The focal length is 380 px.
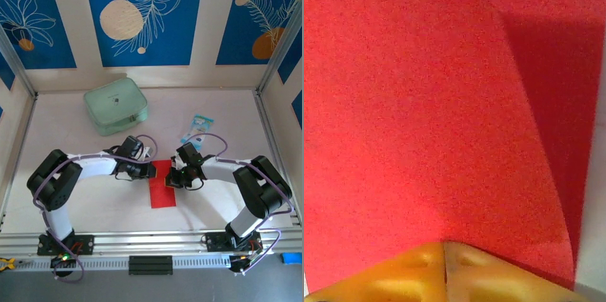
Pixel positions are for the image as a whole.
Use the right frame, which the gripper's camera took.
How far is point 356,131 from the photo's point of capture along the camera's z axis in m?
0.097

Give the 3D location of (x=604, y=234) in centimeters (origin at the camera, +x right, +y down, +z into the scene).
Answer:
(2.7, 1.5, 6.9)

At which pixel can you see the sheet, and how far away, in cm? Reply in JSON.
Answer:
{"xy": [395, 61], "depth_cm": 8.0}

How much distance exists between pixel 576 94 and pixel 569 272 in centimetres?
3.7

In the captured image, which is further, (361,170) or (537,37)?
(361,170)

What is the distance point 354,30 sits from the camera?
3.29 inches

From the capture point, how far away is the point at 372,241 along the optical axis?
0.369 ft

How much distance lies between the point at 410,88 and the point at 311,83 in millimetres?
35

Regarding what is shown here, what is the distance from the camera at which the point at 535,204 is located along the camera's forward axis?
7.5cm

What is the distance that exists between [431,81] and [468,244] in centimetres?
3.9

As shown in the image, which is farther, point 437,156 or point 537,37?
point 437,156

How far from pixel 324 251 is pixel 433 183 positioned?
67 millimetres

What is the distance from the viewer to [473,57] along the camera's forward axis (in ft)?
0.227

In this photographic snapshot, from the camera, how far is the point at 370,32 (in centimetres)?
8.1

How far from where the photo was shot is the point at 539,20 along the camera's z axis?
0.060m

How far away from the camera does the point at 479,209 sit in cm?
8.3

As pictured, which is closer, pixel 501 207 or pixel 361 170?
pixel 501 207

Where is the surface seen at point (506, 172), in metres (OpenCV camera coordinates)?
(0.010, 0.004, 0.075)
